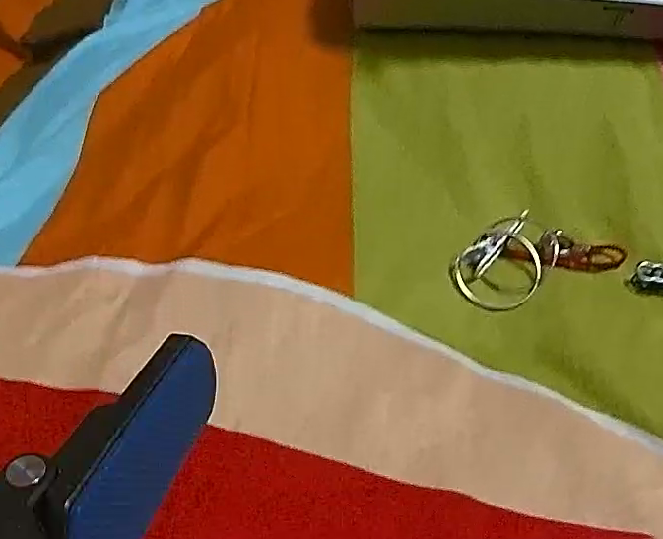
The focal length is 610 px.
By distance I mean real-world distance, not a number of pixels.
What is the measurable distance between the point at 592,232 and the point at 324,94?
0.186 m

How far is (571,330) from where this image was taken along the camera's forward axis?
0.284 m

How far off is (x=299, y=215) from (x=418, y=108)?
0.108 metres

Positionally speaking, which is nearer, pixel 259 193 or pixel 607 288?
pixel 607 288

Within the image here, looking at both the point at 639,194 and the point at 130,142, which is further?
the point at 130,142

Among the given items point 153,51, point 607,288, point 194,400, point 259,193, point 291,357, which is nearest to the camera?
point 194,400

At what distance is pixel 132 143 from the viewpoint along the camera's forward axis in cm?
37.5

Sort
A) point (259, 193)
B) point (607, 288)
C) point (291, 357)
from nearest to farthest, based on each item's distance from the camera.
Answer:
point (291, 357) → point (607, 288) → point (259, 193)

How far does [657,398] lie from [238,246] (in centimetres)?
21.5

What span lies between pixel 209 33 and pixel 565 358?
0.339 meters

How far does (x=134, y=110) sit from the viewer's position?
39.3 centimetres

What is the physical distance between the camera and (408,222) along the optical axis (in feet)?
1.079

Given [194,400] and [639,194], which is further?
[639,194]

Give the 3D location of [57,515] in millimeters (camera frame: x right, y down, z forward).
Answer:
(-38, 34, 72)

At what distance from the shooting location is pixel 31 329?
0.275 metres

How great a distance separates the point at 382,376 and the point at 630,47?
297 mm

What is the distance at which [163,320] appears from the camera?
27.3 cm

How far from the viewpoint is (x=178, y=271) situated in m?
0.292

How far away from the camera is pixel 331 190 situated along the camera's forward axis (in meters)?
0.338

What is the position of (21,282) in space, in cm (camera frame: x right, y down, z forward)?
(-17.1, 1.3, 30.3)

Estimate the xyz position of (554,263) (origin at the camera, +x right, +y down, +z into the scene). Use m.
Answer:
(0.120, -0.001, 0.315)

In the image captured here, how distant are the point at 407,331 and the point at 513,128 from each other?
6.32 inches

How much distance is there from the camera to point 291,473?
8.67 inches
